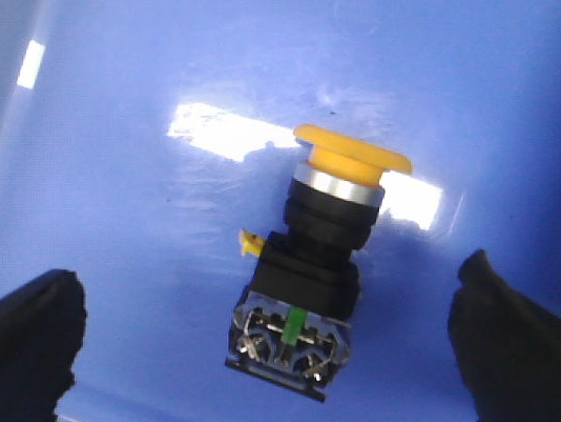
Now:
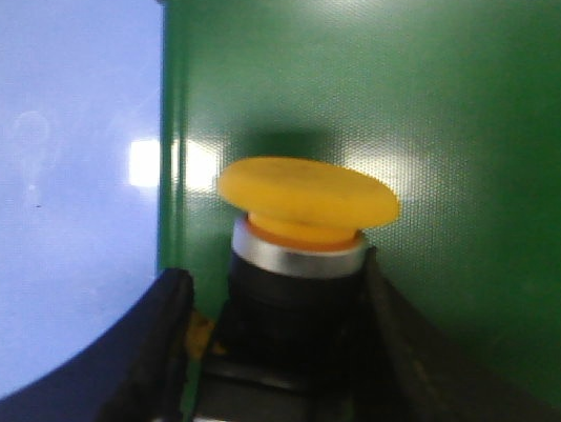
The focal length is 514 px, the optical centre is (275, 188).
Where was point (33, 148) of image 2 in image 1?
[338, 22]
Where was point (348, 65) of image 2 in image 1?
out of view
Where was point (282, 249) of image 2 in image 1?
moved
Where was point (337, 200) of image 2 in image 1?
moved
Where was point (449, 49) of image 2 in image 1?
out of view
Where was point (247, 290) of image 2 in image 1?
moved
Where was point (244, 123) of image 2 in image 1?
out of view
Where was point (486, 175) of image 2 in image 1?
out of view
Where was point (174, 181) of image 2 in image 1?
out of view
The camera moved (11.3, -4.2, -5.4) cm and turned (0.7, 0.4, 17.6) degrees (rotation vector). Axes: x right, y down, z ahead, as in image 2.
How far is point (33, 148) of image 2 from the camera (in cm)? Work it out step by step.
Same point in image 1: (338, 22)
Lens distortion: small
With the camera's turn undone = (338, 22) rotated by (-0.7, -0.4, -17.6) degrees = (282, 18)
Disparity in x = 282 - 33 = 249 px
Pixels from centre = 282 - 275 = 7 px
Depth = (focal length * move right - pixels from centre * move ahead) / disparity = (514 * 11.3 - 7 * (-5.4)) / 249 = (5808.2 - (-37.8)) / 249 = 5846 / 249 = 23.5 cm
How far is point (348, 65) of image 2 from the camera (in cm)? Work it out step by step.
Same point in image 1: out of view, so can't triangulate
Estimated depth ~ 16.2 cm
